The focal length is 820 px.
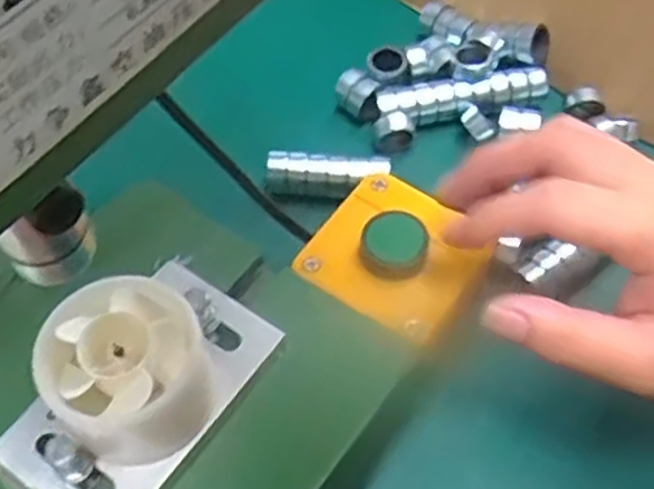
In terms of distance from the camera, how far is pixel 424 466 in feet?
1.18

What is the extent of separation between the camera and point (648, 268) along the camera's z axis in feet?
0.91

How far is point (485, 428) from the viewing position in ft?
1.19

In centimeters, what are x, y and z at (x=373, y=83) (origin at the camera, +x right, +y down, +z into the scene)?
(2.6, -8.8, 45.0)

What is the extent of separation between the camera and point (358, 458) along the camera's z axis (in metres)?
0.35

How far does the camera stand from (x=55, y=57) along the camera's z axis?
10.6 centimetres

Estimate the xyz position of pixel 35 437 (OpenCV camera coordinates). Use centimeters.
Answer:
(-10.6, 7.0, 29.7)

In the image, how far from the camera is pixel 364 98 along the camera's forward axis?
1.482 ft

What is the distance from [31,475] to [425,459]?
0.16 metres

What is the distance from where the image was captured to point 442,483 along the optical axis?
1.167 ft

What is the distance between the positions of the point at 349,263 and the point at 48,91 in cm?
24.4

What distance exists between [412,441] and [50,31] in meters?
0.29

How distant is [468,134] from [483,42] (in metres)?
0.05

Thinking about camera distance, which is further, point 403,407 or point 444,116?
point 444,116

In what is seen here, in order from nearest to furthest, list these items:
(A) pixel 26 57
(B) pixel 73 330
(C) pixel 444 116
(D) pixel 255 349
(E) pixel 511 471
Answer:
(A) pixel 26 57 < (B) pixel 73 330 < (D) pixel 255 349 < (E) pixel 511 471 < (C) pixel 444 116

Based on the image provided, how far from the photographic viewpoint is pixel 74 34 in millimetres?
107

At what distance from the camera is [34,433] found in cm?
29.8

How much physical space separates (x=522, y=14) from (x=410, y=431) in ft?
0.81

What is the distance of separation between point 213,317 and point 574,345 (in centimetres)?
13.5

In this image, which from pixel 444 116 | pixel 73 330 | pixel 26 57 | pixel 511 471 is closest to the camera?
pixel 26 57

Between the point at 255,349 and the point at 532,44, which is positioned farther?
the point at 532,44

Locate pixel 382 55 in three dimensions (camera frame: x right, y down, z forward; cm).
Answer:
(3.2, -10.8, 46.7)

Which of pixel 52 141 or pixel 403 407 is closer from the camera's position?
pixel 52 141
